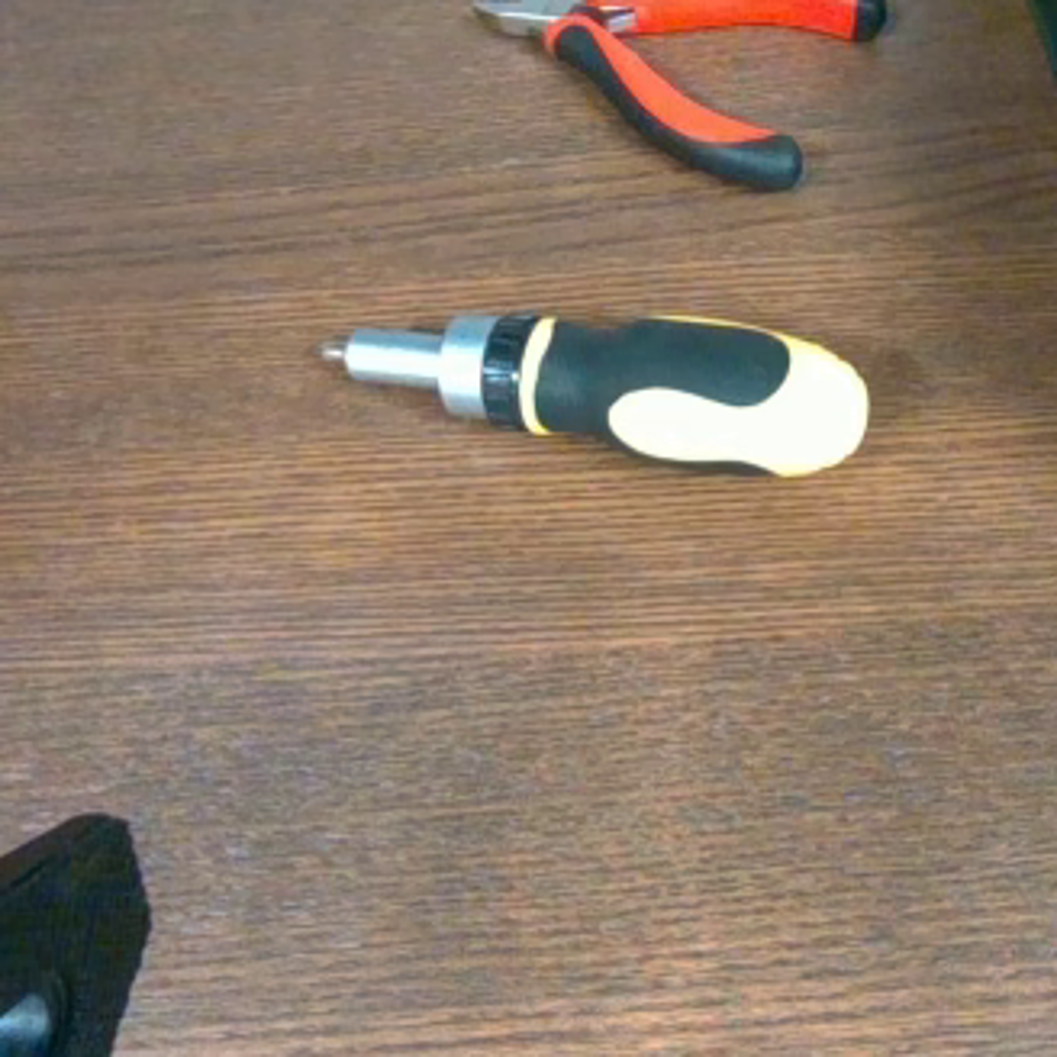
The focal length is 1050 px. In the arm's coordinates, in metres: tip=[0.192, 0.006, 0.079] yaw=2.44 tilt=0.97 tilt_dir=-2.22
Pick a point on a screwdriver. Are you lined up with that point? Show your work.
Screwdriver: at (620, 391)
Going straight down, the gripper lands at: (672, 969)
Gap right in the image ≈ -0.009 m
Gap up in the image ≈ 0.100 m
Image right, in the arm's axes = (cos(yaw), sin(yaw)) = (cos(2.44), sin(2.44)) = (-0.764, 0.645)
Image up, in the arm's axes = (-sin(yaw), cos(yaw)) = (-0.645, -0.764)
Move = gap right · image right + gap up · image up = -0.009 · (-0.764, 0.645) + 0.100 · (-0.645, -0.764) = (-0.058, -0.082) m
New position = tip + move = (0.192, 0.006) + (-0.058, -0.082) = (0.134, -0.076) m
Length of the move = √((-0.058)² + (-0.082)²) = 0.100 m
Lined up (within 0.02 m)? 0.100 ≥ 0.02, so no
